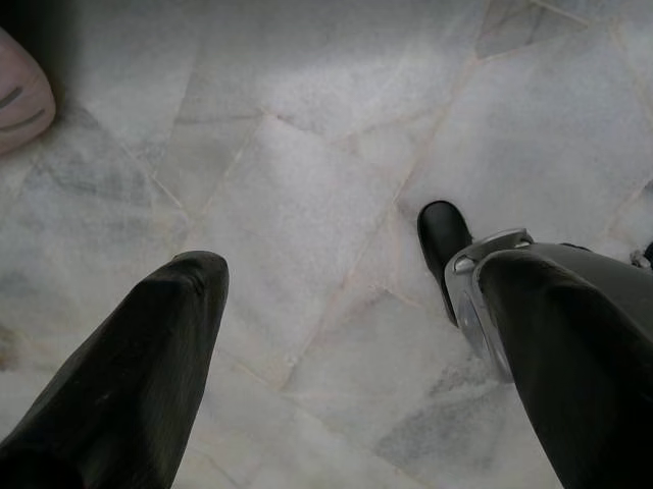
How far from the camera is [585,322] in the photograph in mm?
67

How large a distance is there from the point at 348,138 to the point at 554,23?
314 millimetres

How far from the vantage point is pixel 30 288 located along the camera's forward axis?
2.422 feet

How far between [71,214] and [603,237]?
83.0 centimetres

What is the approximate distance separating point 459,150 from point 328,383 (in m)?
0.408

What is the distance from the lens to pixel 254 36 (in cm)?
61.9

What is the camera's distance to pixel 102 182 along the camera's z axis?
688mm

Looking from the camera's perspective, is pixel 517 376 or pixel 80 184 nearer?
pixel 517 376

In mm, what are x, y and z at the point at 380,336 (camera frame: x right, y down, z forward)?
(79, 144, 636)

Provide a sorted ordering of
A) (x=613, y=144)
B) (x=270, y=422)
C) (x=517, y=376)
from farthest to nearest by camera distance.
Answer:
(x=270, y=422)
(x=613, y=144)
(x=517, y=376)

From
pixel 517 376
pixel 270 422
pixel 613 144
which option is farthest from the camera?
pixel 270 422

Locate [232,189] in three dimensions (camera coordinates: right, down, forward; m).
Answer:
(-0.151, -0.083, 0.649)

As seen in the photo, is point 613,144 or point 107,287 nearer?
point 613,144

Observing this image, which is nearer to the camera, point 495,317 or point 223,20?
point 495,317

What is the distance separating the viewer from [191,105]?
25.45 inches

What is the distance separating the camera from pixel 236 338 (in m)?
0.675

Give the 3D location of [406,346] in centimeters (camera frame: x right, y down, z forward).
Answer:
(11.9, 15.9, 63.2)

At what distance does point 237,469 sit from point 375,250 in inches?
17.55

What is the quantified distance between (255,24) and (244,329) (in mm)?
470

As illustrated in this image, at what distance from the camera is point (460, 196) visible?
0.593 m

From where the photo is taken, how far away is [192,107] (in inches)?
25.45

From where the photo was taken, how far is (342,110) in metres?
0.608

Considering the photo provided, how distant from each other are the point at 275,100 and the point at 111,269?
1.300ft
